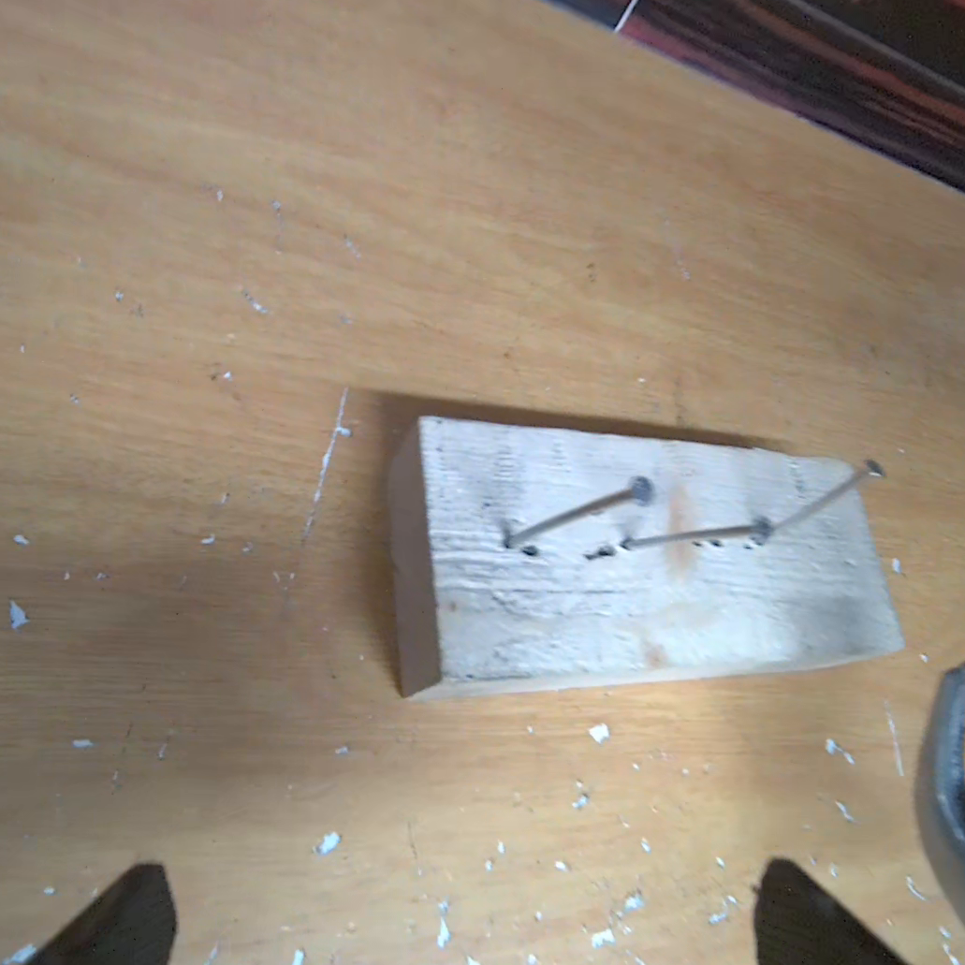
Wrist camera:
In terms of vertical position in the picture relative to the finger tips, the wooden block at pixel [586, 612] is further up.
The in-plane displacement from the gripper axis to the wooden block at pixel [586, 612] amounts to 4.4 cm right and 2.2 cm down.
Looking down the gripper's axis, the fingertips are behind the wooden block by 10.4 cm.
